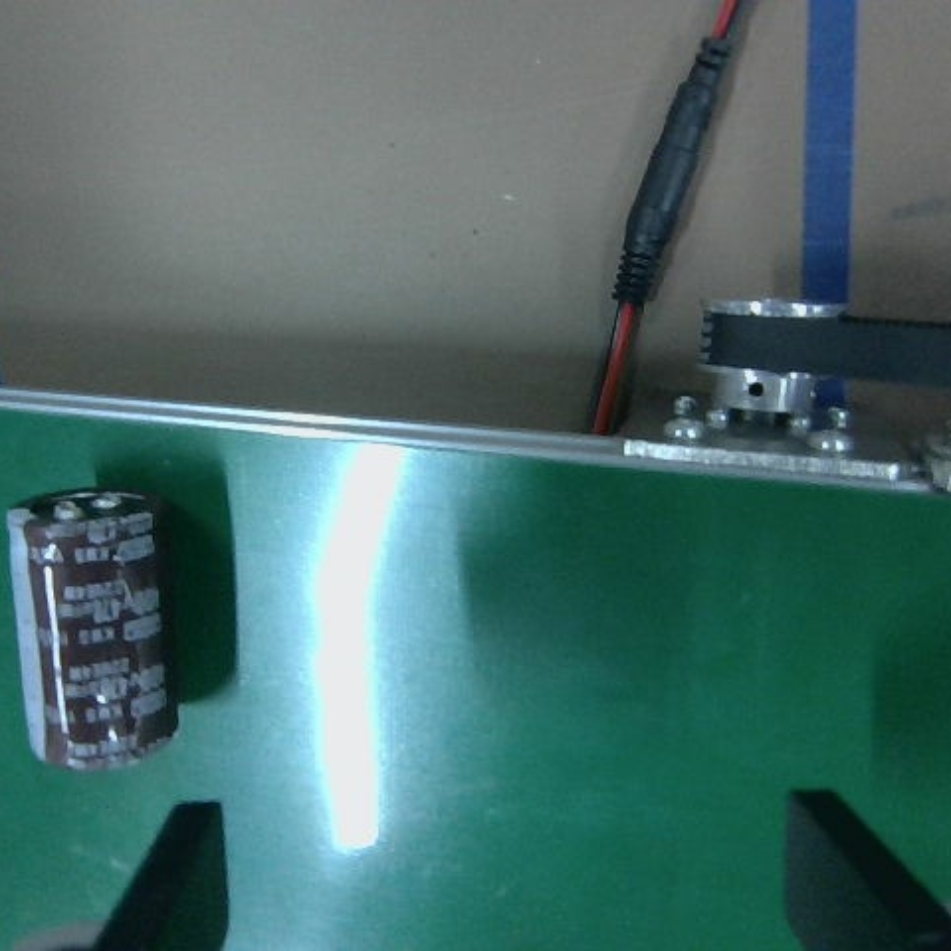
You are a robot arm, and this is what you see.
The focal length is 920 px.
How far does the capacitor extend at its longest? Report lengths in centimeters.
5.9 cm
the capacitor how wide
Report lengths in centimeters.
3.0 cm
